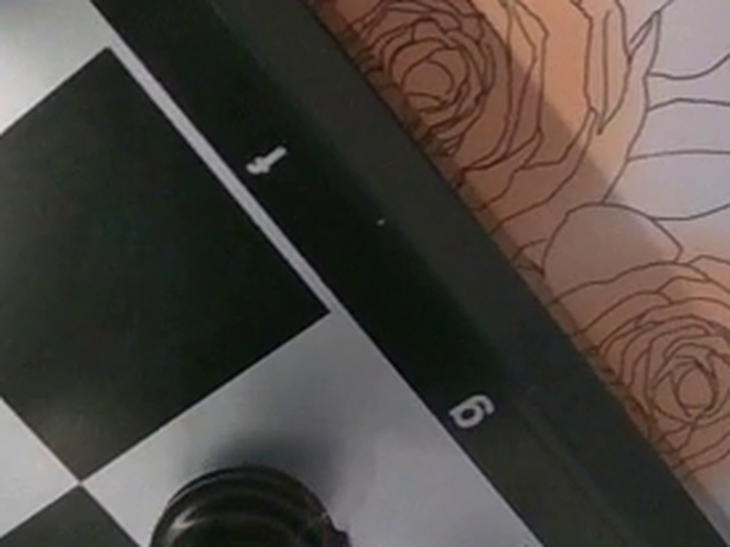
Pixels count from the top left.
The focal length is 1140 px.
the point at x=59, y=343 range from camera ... 0.11m
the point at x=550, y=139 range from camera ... 0.12m
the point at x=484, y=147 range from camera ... 0.12m
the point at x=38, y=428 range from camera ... 0.11m
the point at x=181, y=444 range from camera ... 0.11m
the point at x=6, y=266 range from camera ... 0.10m
